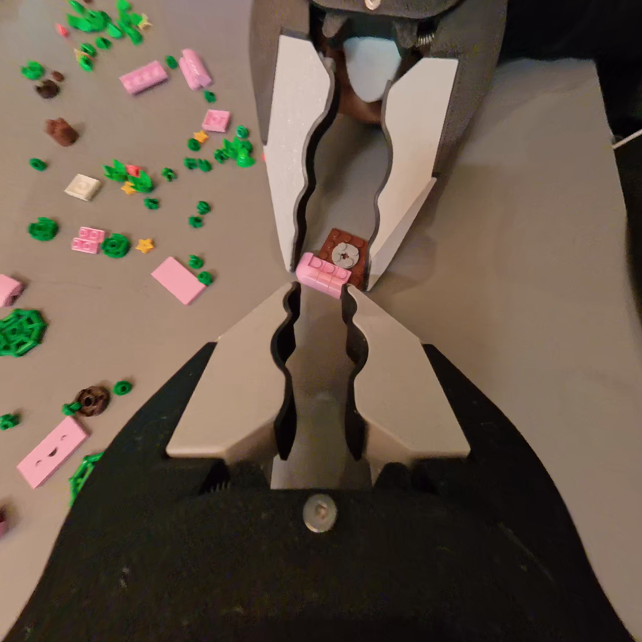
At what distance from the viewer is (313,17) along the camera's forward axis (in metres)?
0.118

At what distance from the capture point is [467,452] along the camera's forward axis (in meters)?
0.064

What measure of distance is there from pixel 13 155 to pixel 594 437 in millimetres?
411

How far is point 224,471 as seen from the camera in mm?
63

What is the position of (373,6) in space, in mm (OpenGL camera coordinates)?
(19, 116, -104)

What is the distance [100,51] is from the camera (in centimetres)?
24.5

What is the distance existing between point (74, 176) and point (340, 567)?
28.0cm

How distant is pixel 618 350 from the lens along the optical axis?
14.8 cm

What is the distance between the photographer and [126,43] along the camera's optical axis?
24.6 centimetres

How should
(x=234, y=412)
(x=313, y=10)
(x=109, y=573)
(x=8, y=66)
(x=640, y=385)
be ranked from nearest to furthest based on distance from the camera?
1. (x=109, y=573)
2. (x=234, y=412)
3. (x=313, y=10)
4. (x=640, y=385)
5. (x=8, y=66)

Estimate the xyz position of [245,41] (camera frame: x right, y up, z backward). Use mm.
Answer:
(-63, 232, -238)

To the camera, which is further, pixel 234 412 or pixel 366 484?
pixel 366 484

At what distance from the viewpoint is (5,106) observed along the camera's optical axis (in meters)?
0.232

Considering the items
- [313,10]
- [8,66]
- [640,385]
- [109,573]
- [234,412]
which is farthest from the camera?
[8,66]

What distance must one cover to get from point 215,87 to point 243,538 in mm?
289

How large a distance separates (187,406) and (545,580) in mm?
77

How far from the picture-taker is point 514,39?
0.662ft

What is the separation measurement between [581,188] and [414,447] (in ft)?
0.702

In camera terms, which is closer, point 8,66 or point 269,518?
point 269,518

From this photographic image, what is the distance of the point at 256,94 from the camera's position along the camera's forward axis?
127 mm

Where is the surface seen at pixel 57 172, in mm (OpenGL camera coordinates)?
(-190, 107, -209)

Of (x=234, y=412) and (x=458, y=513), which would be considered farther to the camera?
(x=234, y=412)

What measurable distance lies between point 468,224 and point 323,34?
12.3cm
